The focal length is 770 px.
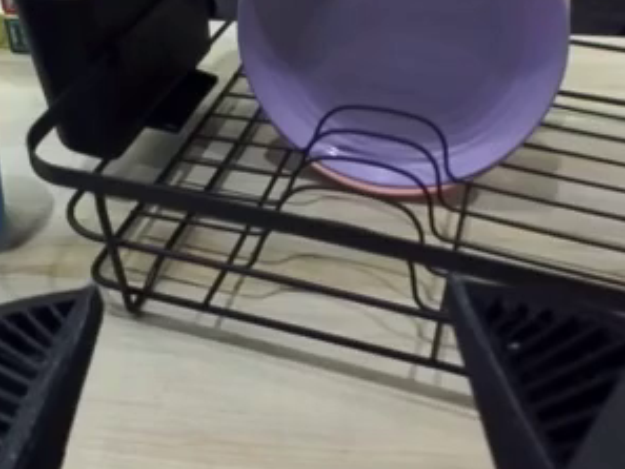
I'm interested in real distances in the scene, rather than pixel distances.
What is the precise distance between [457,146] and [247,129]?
0.142m

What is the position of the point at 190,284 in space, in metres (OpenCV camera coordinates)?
(-0.065, 0.027, 0.403)

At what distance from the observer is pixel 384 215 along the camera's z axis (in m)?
0.453

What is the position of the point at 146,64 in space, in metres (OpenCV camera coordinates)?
(-0.095, -0.098, 0.434)

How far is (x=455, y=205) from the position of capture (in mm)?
459

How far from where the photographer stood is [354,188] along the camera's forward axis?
1.526 ft

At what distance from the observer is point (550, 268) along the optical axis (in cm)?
42.6

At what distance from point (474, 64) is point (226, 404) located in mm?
227

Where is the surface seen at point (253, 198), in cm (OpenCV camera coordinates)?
(-3.6, -2.1, 45.9)

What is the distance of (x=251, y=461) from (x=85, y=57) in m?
0.215

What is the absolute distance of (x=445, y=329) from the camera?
1.272 feet

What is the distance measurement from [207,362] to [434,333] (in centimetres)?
11.0

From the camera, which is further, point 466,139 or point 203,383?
point 466,139

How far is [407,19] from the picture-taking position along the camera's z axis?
0.423 m

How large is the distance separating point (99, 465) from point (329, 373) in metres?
0.111

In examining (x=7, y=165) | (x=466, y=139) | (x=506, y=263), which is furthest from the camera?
(x=7, y=165)

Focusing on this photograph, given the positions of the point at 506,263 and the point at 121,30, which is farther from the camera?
the point at 121,30

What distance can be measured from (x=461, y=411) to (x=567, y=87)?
1.027ft

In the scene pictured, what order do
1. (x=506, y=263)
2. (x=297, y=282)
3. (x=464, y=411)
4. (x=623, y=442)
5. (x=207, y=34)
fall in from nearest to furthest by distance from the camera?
1. (x=623, y=442)
2. (x=506, y=263)
3. (x=464, y=411)
4. (x=297, y=282)
5. (x=207, y=34)

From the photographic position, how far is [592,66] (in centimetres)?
60.1

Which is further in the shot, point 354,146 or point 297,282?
point 354,146

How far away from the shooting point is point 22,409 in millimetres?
140

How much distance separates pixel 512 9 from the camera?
40.0cm
